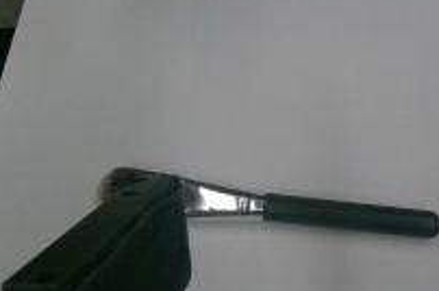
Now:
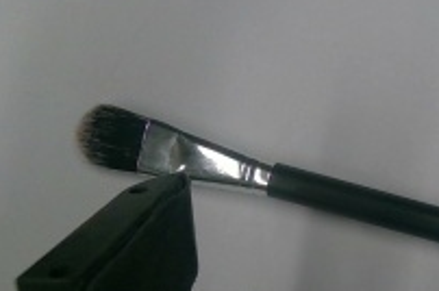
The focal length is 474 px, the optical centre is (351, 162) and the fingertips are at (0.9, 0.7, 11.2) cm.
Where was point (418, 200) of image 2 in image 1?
[384, 205]
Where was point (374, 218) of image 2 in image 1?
[351, 223]
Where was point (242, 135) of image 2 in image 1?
[235, 176]
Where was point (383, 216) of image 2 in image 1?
[358, 220]
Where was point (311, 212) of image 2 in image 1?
[300, 230]
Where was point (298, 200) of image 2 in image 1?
[289, 220]
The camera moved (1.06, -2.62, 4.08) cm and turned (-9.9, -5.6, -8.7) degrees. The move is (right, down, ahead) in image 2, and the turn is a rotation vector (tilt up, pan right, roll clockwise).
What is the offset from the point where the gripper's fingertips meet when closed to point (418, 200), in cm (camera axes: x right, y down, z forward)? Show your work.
In image 1: (384, 205)
Lens distortion: small
With the camera's turn undone = (384, 205) rotated by (9.9, 5.6, 8.7) degrees = (430, 131)
Parallax in y = 131 - 200 = -69 px
Pixels from centre = 131 - 162 = -31 px
Depth = (focal length * move down - pixels from centre * move ahead) / parallax = (474 * (-2.62) - (-31) * 4.08) / (-69) = (-1241.88 - (-126.48)) / (-69) = -1115.4 / (-69) = 16.2 cm
Right of the camera = (x - centre x) * depth / focal length = (418 - 351) * 16.2 / 474 = 2.3 cm
Down from the camera = (y - centre y) * depth / focal length = (200 - 162) * 16.2 / 474 = 1.3 cm
From the fingertips = (right, down, depth) - fingertips = (2.3, 1.3, 16.2) - (0.9, 0.7, 11.2) = (1.4, 0.6, 5.0) cm
Between the fingers? no
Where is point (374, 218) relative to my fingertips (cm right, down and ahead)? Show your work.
In image 1: (351, 223)
Lens distortion: small
With the camera's turn undone = (351, 223) rotated by (9.9, 5.6, 8.7) degrees = (394, 144)
Parallax in y = 144 - 218 = -74 px
Pixels from centre = 144 - 162 = -18 px
Depth = (focal length * move down - pixels from centre * move ahead) / parallax = (474 * (-2.62) - (-18) * 4.08) / (-74) = (-1241.88 - (-73.44)) / (-74) = -1168.44 / (-74) = 15.8 cm
Right of the camera = (x - centre x) * depth / focal length = (374 - 351) * 15.8 / 474 = 0.8 cm
Down from the camera = (y - centre y) * depth / focal length = (218 - 162) * 15.8 / 474 = 1.9 cm
From the fingertips = (right, down, depth) - fingertips = (0.8, 1.9, 15.8) - (0.9, 0.7, 11.2) = (-0.1, 1.2, 4.6) cm
Between the fingers? no
